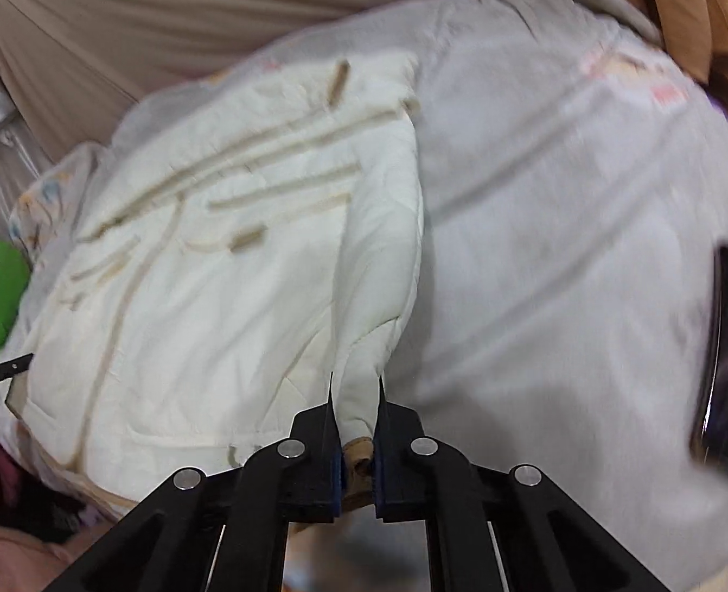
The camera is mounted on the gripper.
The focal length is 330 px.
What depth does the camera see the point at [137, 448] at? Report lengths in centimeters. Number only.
17.0
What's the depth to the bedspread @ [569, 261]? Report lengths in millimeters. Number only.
171
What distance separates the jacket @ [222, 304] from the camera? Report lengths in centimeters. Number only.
21.2
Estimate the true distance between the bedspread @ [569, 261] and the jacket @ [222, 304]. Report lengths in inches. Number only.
8.8
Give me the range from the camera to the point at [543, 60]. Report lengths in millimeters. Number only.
320
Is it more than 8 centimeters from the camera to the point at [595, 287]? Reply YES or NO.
YES.
